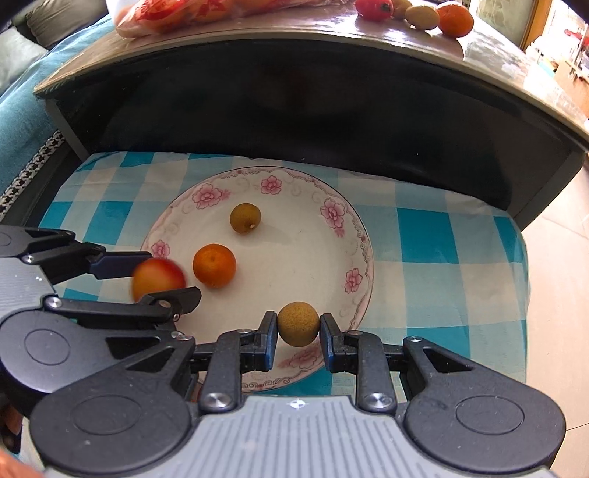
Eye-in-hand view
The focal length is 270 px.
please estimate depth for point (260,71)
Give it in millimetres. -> 177 millimetres
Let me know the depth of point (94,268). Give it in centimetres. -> 13.4 centimetres
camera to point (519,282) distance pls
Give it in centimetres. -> 19.0 centimetres
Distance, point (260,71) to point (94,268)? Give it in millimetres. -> 184 millimetres
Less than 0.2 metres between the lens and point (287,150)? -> no
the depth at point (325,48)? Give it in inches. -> 5.5 inches
